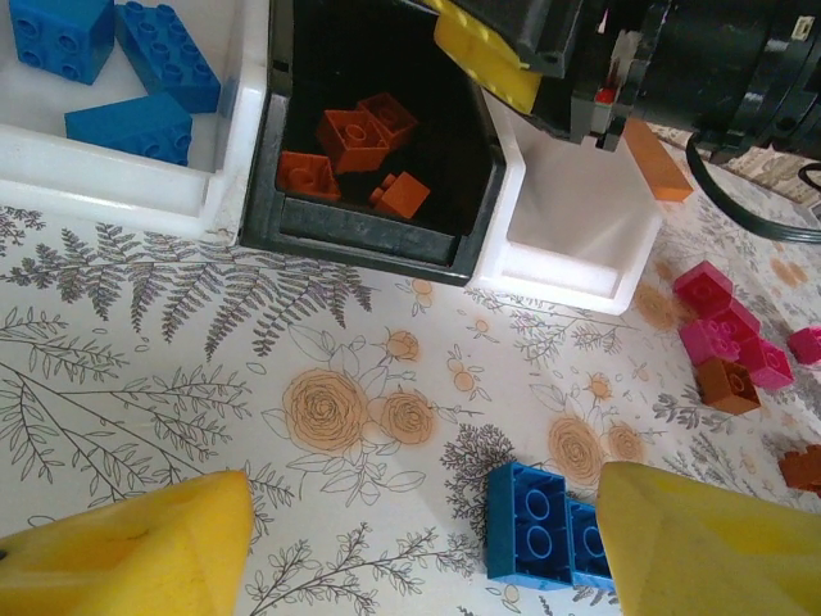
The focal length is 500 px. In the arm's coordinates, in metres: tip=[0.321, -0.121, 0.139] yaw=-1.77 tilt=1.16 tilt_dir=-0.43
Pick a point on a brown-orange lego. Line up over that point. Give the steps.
Brown-orange lego: at (727, 390)
Where the gripper would land: (269, 586)
Error right in the image ≈ 0.287 m
Error up in the image ≈ 0.133 m
Image right, in the arm's axes = (cos(yaw), sin(yaw)) = (cos(-1.77), sin(-1.77)) = (-0.198, -0.980)
Image up, in the arm's axes = (-sin(yaw), cos(yaw)) = (0.980, -0.198)
Move = error right × image right + error up × image up = 0.287 × (-0.198, -0.980) + 0.133 × (0.980, -0.198) = (0.074, -0.308) m
New position = tip + move = (0.321, -0.121) + (0.074, -0.308) = (0.395, -0.429) m
Length of the move = √(0.074² + (-0.308)²) = 0.317 m
Lined up to begin with (within 0.02 m)? 0.317 ≥ 0.02, so no
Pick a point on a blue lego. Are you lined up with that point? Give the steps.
Blue lego: at (169, 64)
Where the gripper would land: (269, 586)
Error right in the image ≈ -0.101 m
Error up in the image ≈ 0.228 m
Image right, in the arm's axes = (cos(yaw), sin(yaw)) = (cos(-1.77), sin(-1.77)) = (-0.198, -0.980)
Image up, in the arm's axes = (-sin(yaw), cos(yaw)) = (0.980, -0.198)
Move = error right × image right + error up × image up = -0.101 × (-0.198, -0.980) + 0.228 × (0.980, -0.198) = (0.243, 0.054) m
New position = tip + move = (0.321, -0.121) + (0.243, 0.054) = (0.564, -0.067) m
Length of the move = √(0.243² + 0.054²) = 0.249 m
Lined up (within 0.02 m)? 0.249 ≥ 0.02, so no
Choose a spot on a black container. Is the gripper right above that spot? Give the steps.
Black container: at (340, 51)
Where the gripper would land: (269, 586)
Error right in the image ≈ -0.018 m (as if seen from straight overhead; perspective puts the point's pixel right of the landing spot)
Error up in the image ≈ 0.300 m
Image right, in the arm's axes = (cos(yaw), sin(yaw)) = (cos(-1.77), sin(-1.77)) = (-0.198, -0.980)
Image up, in the arm's axes = (-sin(yaw), cos(yaw)) = (0.980, -0.198)
Move = error right × image right + error up × image up = -0.018 × (-0.198, -0.980) + 0.300 × (0.980, -0.198) = (0.298, -0.042) m
New position = tip + move = (0.321, -0.121) + (0.298, -0.042) = (0.619, -0.163) m
Length of the move = √(0.298² + (-0.042)²) = 0.301 m
Lined up (within 0.02 m)? 0.301 ≥ 0.02, so no
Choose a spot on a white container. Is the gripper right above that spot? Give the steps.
White container: at (574, 230)
Where the gripper would land: (269, 586)
Error right in the image ≈ 0.171 m
Error up in the image ≈ 0.233 m
Image right, in the arm's axes = (cos(yaw), sin(yaw)) = (cos(-1.77), sin(-1.77)) = (-0.198, -0.980)
Image up, in the arm's axes = (-sin(yaw), cos(yaw)) = (0.980, -0.198)
Move = error right × image right + error up × image up = 0.171 × (-0.198, -0.980) + 0.233 × (0.980, -0.198) = (0.194, -0.214) m
New position = tip + move = (0.321, -0.121) + (0.194, -0.214) = (0.515, -0.335) m
Length of the move = √(0.194² + (-0.214)²) = 0.289 m
Lined up (within 0.02 m)? 0.289 ≥ 0.02, so no
